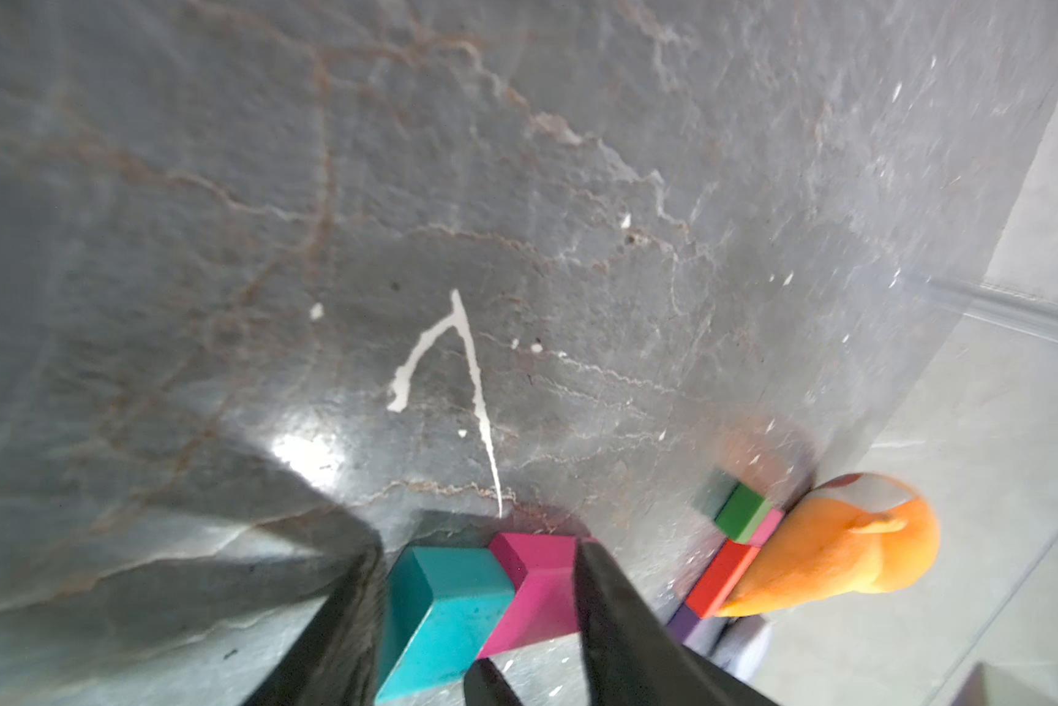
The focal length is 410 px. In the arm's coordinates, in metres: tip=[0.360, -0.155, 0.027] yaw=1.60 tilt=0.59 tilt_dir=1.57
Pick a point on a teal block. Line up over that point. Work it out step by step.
Teal block: at (447, 616)
Where the gripper would land: (469, 560)
Gap right in the picture ~ -0.010 m
Gap up in the picture ~ -0.004 m
Picture right, in the arm's axes = (cos(yaw), sin(yaw)) = (cos(1.60), sin(1.60)) = (-0.029, 1.000)
Picture up, in the arm's axes = (-sin(yaw), cos(yaw)) = (-1.000, -0.029)
Move = gap right * picture right + gap up * picture up = -0.010 * (-0.029, 1.000) + (-0.004) * (-1.000, -0.029) = (0.004, -0.010) m
Target = tip + move = (0.360, -0.155) + (0.004, -0.010) = (0.364, -0.165) m
Length of the move = sqrt(0.004**2 + (-0.010)**2) = 0.011 m
Lined up already (within 0.02 m)? 0.011 < 0.02, so yes
